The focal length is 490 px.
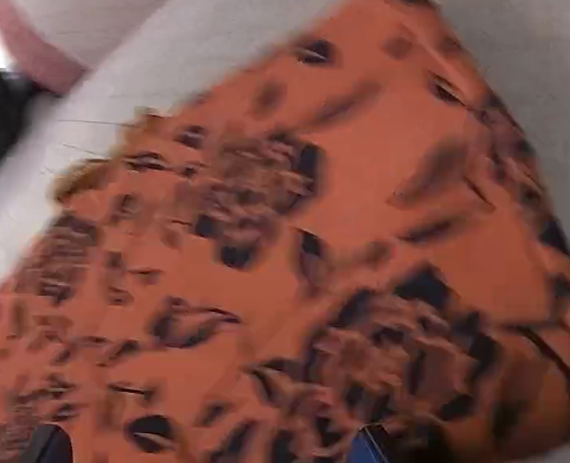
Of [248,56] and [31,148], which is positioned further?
[31,148]

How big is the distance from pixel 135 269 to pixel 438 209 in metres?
0.17

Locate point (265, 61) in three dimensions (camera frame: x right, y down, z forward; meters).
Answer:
(-0.009, -0.097, 0.268)

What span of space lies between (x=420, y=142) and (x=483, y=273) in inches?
2.17

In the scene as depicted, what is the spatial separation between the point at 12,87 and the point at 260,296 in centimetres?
70.7

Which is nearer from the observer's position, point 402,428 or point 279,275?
point 402,428

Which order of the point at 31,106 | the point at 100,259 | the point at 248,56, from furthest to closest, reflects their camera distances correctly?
the point at 31,106 > the point at 248,56 > the point at 100,259

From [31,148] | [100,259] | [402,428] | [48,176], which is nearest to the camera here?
[402,428]

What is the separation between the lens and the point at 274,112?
243 mm

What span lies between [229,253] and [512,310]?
0.411 feet

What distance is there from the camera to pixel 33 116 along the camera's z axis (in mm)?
703

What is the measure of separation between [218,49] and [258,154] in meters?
0.19

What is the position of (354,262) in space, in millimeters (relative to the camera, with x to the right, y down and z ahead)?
(23, 10, 162)

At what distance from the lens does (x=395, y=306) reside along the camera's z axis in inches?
5.57

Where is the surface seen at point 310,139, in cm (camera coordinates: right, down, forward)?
(1.1, -4.0, 21.1)

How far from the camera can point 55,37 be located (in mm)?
608

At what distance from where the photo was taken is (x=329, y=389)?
0.14 m

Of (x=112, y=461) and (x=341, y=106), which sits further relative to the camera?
(x=341, y=106)

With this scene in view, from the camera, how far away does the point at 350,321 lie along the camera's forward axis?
0.493 ft

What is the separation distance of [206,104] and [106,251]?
0.11 meters

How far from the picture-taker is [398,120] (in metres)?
0.18

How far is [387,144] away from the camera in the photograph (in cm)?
17.6

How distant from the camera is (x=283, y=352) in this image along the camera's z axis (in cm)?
16.1
